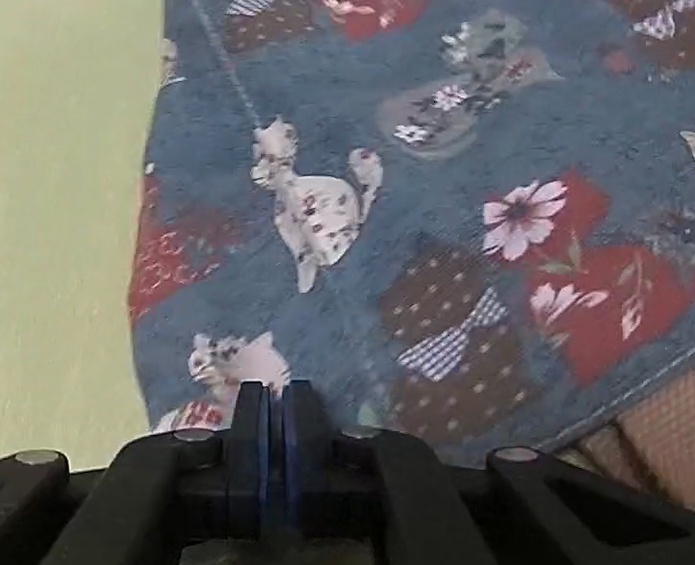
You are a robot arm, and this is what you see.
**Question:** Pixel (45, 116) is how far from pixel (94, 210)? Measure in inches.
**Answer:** around 3.2 inches

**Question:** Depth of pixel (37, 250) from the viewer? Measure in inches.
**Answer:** around 9.9 inches

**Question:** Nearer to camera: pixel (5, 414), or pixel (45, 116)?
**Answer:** pixel (5, 414)

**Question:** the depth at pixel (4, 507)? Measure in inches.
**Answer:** around 3.1 inches

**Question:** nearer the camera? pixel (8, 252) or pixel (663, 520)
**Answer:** pixel (663, 520)

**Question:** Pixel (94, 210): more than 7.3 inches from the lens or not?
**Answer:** yep

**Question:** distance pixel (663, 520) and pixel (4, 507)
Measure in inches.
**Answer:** around 3.2 inches

